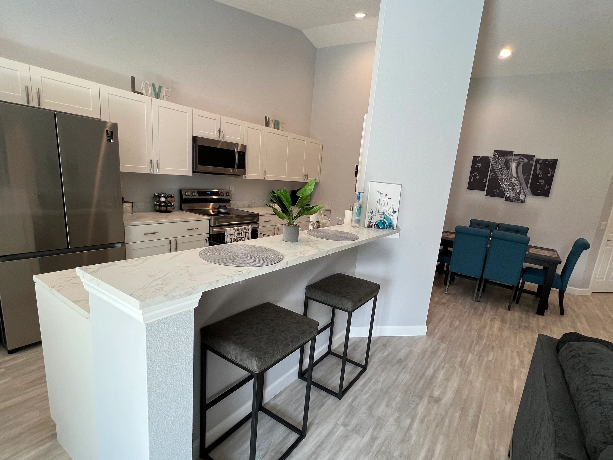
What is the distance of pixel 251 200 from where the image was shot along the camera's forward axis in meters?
4.84

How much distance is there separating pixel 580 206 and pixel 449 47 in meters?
3.79

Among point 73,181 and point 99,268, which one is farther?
point 73,181

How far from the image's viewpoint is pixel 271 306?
1.71m

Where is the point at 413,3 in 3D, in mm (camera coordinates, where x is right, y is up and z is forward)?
(861, 1842, 2458)

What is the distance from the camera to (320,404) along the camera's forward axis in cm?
202

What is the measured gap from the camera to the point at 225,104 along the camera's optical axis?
13.5 feet

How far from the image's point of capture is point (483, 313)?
382 cm

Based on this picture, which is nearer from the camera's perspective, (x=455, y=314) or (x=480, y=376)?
(x=480, y=376)

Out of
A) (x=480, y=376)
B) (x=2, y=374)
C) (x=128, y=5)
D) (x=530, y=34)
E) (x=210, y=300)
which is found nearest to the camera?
(x=210, y=300)

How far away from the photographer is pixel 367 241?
2.25 meters

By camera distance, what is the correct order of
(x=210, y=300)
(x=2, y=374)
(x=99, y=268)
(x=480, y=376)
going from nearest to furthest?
(x=99, y=268) → (x=210, y=300) → (x=2, y=374) → (x=480, y=376)

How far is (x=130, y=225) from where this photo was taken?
2793 mm

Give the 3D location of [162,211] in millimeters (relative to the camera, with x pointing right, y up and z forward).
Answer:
(-1762, 228, 3546)

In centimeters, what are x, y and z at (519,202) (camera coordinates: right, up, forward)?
(350, 45, 505)

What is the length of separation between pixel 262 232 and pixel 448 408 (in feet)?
9.87

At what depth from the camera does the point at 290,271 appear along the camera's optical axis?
197cm

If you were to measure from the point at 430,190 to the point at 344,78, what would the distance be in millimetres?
3265

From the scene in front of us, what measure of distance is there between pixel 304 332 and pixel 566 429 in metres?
0.99

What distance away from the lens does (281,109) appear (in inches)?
195

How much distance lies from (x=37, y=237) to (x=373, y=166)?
2.76m

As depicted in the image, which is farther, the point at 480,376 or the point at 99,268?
the point at 480,376

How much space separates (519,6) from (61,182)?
4.55 metres
